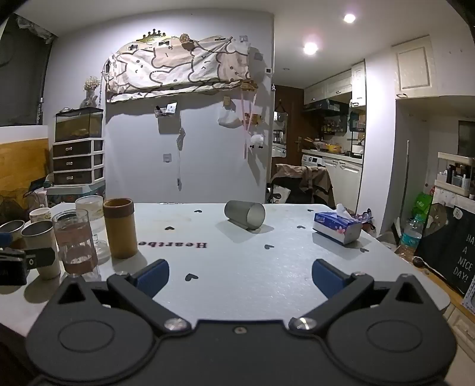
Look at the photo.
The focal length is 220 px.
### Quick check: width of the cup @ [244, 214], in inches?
It's about 2.9 in across.

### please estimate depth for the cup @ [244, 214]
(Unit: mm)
That's 605 mm.

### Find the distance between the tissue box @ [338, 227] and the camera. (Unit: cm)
The tissue box @ [338, 227] sits about 53.4 cm away.

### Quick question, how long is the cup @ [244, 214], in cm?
It measures roughly 12.6 cm.

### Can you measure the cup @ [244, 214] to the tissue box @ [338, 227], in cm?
That's roughly 25.6 cm.

